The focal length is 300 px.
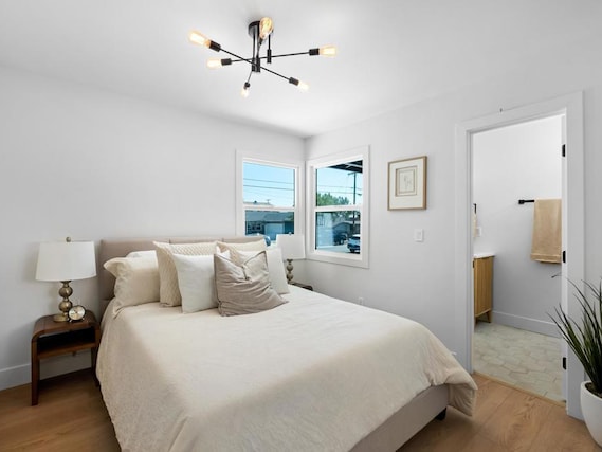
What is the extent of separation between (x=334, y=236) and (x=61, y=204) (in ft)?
9.62

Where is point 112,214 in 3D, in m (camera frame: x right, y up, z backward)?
(-1.72, 0.11, -2.70)

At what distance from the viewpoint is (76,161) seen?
2.53 metres

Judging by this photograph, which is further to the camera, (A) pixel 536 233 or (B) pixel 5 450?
(A) pixel 536 233

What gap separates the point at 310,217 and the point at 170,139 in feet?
6.62

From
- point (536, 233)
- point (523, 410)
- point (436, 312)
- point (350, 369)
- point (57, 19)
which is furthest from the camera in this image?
point (536, 233)

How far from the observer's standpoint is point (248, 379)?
1.23m

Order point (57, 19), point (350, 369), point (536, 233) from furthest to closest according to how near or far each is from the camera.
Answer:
point (536, 233) > point (57, 19) > point (350, 369)

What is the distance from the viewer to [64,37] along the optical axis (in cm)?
191

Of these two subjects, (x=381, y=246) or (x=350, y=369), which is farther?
(x=381, y=246)

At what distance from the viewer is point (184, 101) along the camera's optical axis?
2917mm

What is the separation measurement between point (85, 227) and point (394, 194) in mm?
2914

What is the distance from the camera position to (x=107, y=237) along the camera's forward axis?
267 cm

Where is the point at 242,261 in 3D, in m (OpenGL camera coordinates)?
(-0.48, -0.30, -2.46)

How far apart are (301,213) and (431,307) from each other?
6.81 ft

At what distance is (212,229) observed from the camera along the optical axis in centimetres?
336

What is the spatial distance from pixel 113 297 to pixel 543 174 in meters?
4.78

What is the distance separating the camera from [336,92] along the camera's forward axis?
277cm

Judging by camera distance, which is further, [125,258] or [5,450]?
[125,258]

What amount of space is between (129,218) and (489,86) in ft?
10.9

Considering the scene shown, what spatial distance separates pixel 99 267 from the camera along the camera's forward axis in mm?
2580

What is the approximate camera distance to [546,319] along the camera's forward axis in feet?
11.6

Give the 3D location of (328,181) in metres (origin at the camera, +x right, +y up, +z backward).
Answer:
(0.37, 0.60, -4.09)
